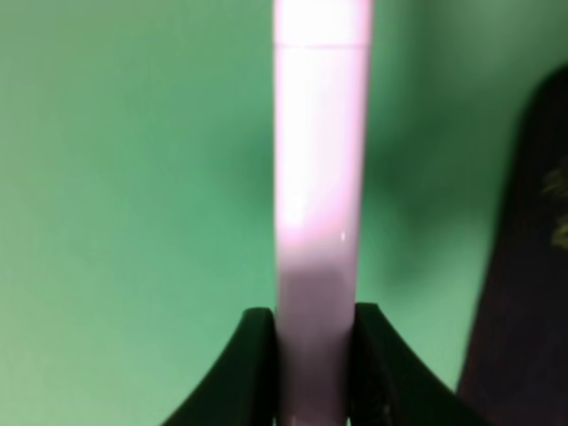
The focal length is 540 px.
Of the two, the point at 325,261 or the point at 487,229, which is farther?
the point at 487,229

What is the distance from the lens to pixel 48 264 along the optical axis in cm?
22.2

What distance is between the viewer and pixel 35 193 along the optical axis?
20.7 cm

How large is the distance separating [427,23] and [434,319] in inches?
4.78

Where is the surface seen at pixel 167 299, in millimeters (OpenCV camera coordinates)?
(-51, 35, 229)

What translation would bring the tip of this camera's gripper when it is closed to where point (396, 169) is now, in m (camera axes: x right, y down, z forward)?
(0.037, -0.048, 0.078)

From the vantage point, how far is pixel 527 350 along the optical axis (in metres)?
0.238

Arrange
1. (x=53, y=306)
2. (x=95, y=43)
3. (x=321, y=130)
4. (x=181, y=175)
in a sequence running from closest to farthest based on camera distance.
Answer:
(x=321, y=130)
(x=95, y=43)
(x=181, y=175)
(x=53, y=306)

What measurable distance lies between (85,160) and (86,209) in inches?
0.80

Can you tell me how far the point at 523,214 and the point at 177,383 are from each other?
166mm

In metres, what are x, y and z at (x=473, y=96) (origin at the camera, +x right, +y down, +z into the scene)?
(0.065, -0.042, 0.190)

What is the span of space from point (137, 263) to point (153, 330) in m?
0.035

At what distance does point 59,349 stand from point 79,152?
0.315 feet

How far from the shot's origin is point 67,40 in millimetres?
181

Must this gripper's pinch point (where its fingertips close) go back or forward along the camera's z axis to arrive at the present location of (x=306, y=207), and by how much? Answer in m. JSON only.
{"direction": "back", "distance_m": 0.028}

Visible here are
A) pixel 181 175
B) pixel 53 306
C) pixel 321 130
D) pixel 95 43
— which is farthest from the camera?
pixel 53 306

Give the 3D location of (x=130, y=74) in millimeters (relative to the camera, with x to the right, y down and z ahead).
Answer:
(-54, -49, 186)

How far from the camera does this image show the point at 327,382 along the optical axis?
0.352ft

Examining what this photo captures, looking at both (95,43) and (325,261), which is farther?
(95,43)

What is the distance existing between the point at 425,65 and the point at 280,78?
0.109m

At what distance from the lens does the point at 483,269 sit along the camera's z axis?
221 millimetres

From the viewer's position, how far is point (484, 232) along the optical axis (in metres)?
0.214

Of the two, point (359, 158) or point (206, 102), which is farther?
point (206, 102)

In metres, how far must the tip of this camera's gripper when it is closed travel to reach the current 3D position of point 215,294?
0.109

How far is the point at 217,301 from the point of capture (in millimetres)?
229

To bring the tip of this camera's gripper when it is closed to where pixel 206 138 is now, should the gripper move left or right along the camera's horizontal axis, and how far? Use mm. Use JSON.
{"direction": "left", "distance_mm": 33}

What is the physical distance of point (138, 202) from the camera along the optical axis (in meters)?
0.209
